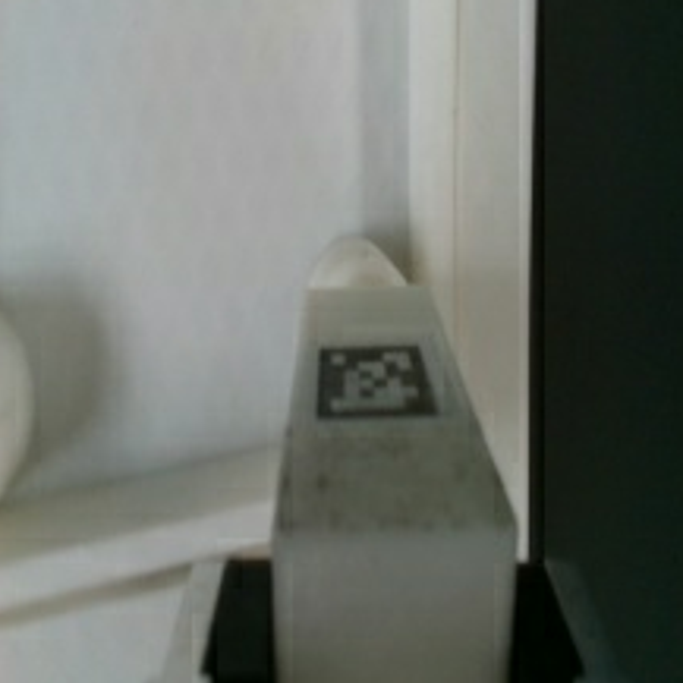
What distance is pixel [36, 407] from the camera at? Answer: Relative to the camera, pixel [36, 407] sits at a depth of 15.1 cm.
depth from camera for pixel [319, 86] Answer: From the viewpoint of this photo, pixel [319, 86] is 15.0 cm away.
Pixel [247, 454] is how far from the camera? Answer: Pixel [247, 454] is at a depth of 15.6 cm.
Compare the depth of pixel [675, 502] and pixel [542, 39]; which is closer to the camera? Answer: Looking at pixel [675, 502] and pixel [542, 39], what sits nearer the lens is pixel [542, 39].
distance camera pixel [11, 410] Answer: The camera is separated from pixel [11, 410] by 14.6 cm.
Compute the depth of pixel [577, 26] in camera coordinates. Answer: The distance from the camera to pixel [577, 26] is 15.8 cm.
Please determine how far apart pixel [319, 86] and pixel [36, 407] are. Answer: The Euclidean distance from pixel [319, 86] to pixel [36, 407] measures 10.1 cm.
